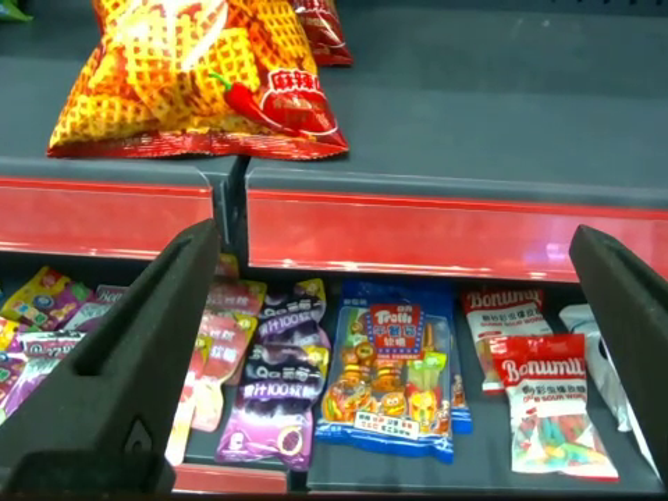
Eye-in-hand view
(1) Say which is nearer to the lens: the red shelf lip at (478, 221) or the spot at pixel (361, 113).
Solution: The red shelf lip at (478, 221).
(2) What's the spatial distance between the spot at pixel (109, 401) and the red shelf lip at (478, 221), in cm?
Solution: 16.3 cm.
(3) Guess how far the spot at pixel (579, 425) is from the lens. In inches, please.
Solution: 18.1 in.
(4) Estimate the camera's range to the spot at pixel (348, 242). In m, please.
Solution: 0.206 m.
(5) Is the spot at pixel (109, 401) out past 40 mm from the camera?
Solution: Yes.
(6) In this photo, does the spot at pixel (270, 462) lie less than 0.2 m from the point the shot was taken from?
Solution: No.
